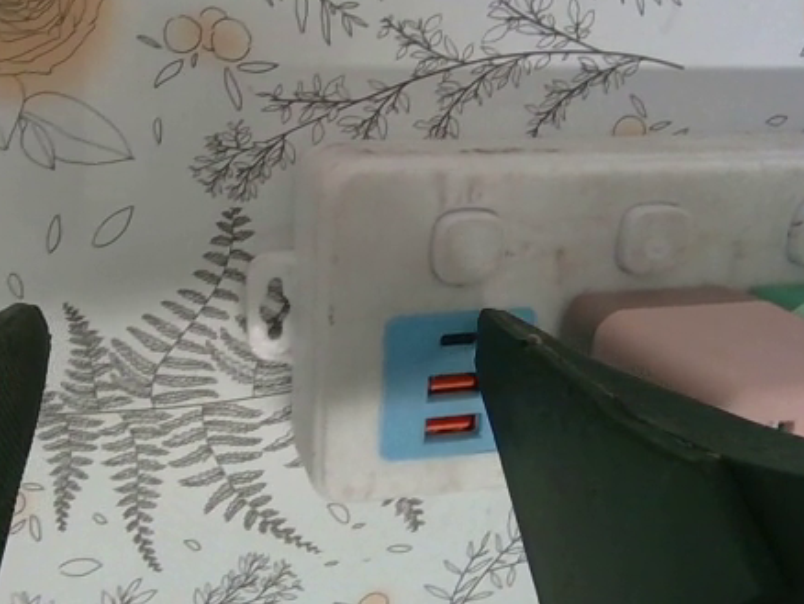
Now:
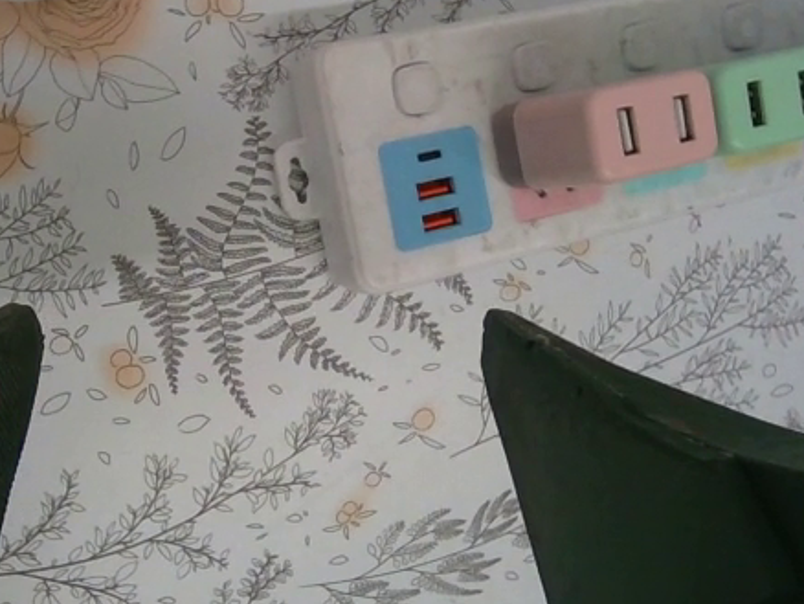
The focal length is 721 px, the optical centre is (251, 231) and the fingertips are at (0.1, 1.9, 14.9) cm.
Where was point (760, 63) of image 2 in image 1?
out of view
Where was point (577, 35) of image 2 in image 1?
[730, 204]
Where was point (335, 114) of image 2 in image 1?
[334, 266]
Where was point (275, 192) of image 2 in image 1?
[241, 312]
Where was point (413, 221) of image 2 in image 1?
[412, 424]
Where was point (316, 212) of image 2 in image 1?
[290, 355]
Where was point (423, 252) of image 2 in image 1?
[415, 464]
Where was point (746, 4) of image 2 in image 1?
out of view
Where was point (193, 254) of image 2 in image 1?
[115, 372]
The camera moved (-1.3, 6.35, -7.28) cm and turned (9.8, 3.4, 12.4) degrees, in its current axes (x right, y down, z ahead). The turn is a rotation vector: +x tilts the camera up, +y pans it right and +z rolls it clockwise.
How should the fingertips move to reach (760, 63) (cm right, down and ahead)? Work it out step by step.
In image 1: out of view, so can't triangulate
Depth by eye: about 19.5 cm
Right of the camera: about 14.0 cm
Down from the camera: about -4.6 cm
Offset = (right, down, depth) - fingertips = (14.0, -4.6, 19.5) - (0.1, 1.9, 14.9) = (13.9, -6.5, 4.6) cm
Between the fingers? no
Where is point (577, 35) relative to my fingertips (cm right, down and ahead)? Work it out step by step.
In image 1: (730, 204)
Lens distortion: small
Corrected for the turn = (730, 204) rotated by (-9.8, -3.4, -12.4) degrees = (666, 231)
Parallax in y = 231 - 35 = 196 px
Pixels from centre = 231 - 231 = 0 px
Depth = (focal length * move down - pixels from centre * move ahead) / parallax = (721 * 6.35 - 0 * (-7.28)) / 196 = (4578.35 - 0) / 196 = 4578.35 / 196 = 23.4 cm
Right of the camera = (x - centre x) * depth / focal length = (577 - 251) * 23.4 / 721 = 10.6 cm
Down from the camera = (y - centre y) * depth / focal length = (35 - 231) * 23.4 / 721 = -6.4 cm
Offset = (right, down, depth) - fingertips = (10.6, -6.4, 23.4) - (0.1, 1.9, 14.9) = (10.5, -8.3, 8.5) cm
Between the fingers? no
